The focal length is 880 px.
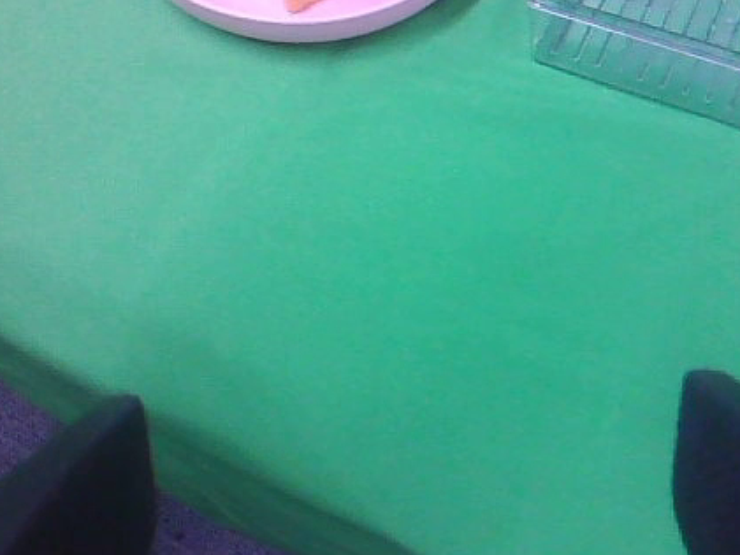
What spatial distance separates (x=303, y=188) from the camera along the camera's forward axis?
15.78 inches

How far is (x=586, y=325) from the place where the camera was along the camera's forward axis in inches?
14.19

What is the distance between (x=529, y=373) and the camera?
35.3cm

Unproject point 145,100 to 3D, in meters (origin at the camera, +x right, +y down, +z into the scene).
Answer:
(-0.110, -0.087, 0.430)

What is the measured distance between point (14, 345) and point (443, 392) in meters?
0.18

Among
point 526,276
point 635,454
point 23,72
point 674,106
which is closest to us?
point 635,454

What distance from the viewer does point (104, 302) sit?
1.254ft

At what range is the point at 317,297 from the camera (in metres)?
0.38

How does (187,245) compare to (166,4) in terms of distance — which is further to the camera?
(166,4)

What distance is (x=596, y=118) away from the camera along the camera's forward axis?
40.6 cm

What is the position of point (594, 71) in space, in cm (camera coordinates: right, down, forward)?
(10.8, -9.9, 41.5)

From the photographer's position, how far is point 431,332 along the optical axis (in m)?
0.36

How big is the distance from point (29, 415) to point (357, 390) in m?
0.90

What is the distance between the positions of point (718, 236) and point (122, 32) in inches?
12.07

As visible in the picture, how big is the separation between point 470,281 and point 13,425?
3.038 feet

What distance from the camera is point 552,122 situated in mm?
407

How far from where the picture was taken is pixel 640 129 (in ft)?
1.32

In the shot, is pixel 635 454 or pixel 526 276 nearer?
pixel 635 454

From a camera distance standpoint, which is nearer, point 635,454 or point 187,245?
point 635,454

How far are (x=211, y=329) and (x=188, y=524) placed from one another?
30.29 inches

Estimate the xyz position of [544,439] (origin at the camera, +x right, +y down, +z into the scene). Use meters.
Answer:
(0.067, 0.062, 0.341)

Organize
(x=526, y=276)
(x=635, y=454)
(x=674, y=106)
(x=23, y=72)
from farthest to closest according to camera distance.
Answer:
(x=23, y=72), (x=674, y=106), (x=526, y=276), (x=635, y=454)

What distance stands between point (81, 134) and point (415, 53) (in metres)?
0.17
